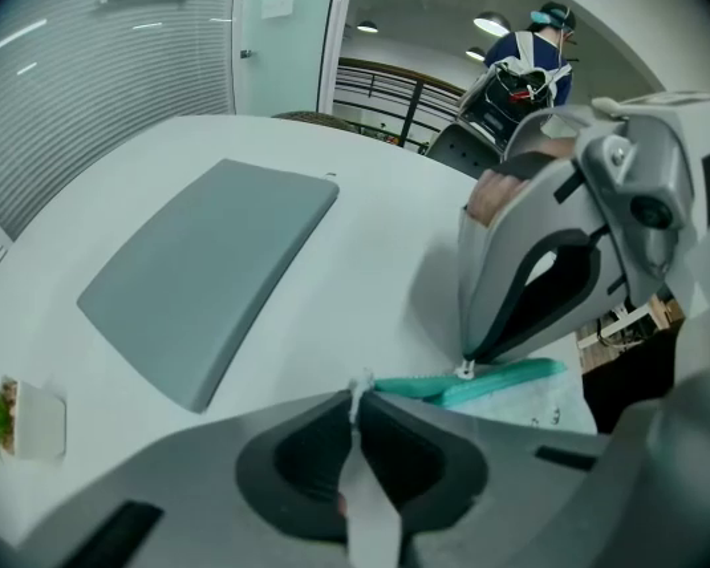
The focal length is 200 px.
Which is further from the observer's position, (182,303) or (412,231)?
(412,231)

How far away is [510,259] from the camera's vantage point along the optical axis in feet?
0.217

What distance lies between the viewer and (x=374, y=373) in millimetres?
110

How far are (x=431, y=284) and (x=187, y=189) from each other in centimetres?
24.6

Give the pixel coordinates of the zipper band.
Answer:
(504, 380)

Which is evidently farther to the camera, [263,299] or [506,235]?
[263,299]

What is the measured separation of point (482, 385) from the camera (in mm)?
110

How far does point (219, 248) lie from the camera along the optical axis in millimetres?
124

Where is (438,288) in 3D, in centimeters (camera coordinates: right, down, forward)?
(6.8, 0.3, 15.6)

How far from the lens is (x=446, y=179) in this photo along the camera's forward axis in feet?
0.954

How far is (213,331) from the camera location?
0.094 m

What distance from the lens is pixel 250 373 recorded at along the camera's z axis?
98 millimetres

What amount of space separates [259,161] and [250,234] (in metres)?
0.160

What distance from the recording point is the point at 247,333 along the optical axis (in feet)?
0.360

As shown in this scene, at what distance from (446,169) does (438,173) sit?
0.043 meters

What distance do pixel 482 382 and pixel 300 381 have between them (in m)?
0.116

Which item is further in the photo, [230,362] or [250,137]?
[250,137]

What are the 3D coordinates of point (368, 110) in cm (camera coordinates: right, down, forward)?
(16.9, -234.6, 223.8)
